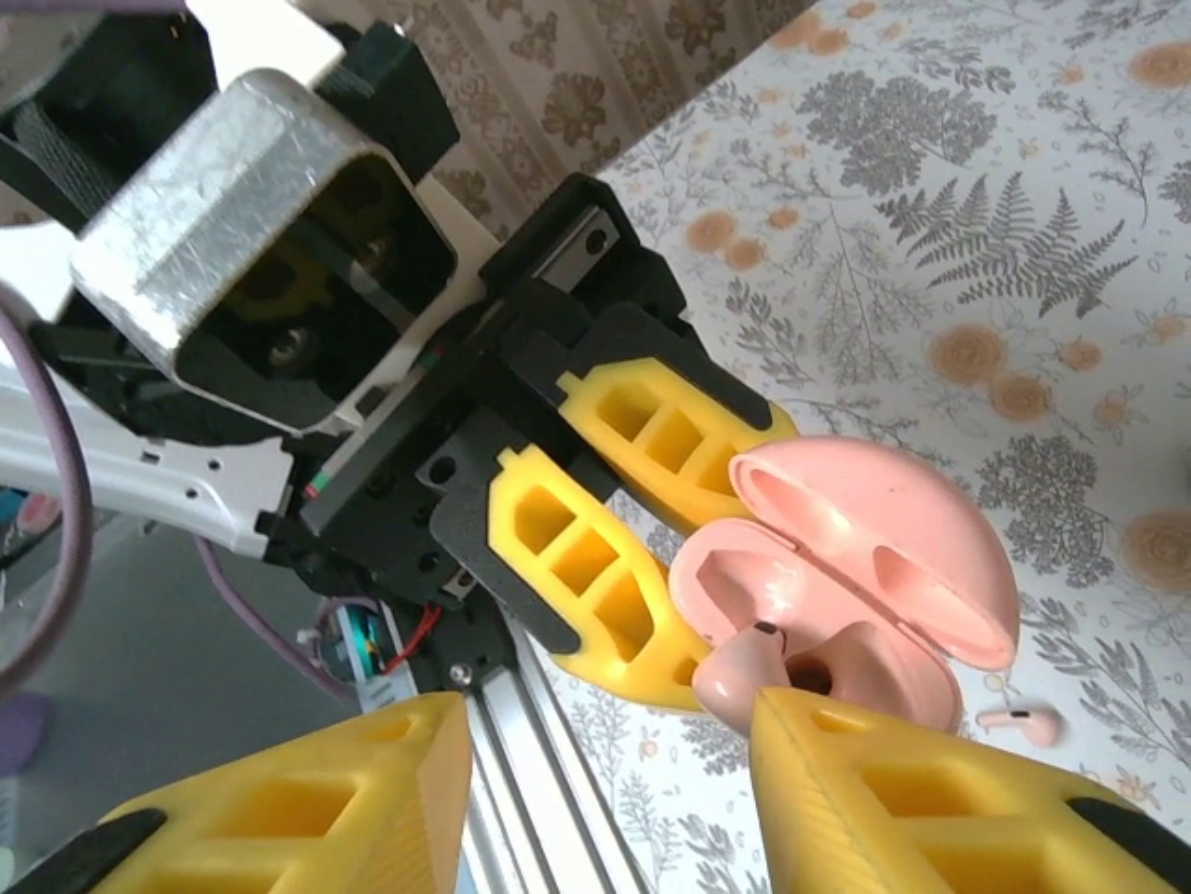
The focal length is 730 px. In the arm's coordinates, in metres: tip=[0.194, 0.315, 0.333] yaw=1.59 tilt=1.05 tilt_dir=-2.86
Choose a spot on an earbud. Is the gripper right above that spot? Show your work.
Earbud: pixel (745, 671)
Going straight down, the gripper lands at: (883, 840)
Error right in the image ≈ 0.015 m, after correcting for the viewing angle (in raw pixels, the point is left of the landing spot)
Error up in the image ≈ 0.008 m
Image right, in the arm's axes = (cos(yaw), sin(yaw)) = (cos(1.59), sin(1.59)) = (-0.019, 1.000)
Image up, in the arm's axes = (-sin(yaw), cos(yaw)) = (-1.000, -0.019)
Move = error right × image right + error up × image up = 0.015 × (-0.019, 1.000) + 0.008 × (-1.000, -0.019) = (-0.008, 0.015) m
New position = tip + move = (0.194, 0.315) + (-0.008, 0.015) = (0.186, 0.330) m
Distance to move = √((-0.008)² + 0.015²) = 0.017 m
Lined up (within 0.02 m)? 0.017 < 0.02, so yes
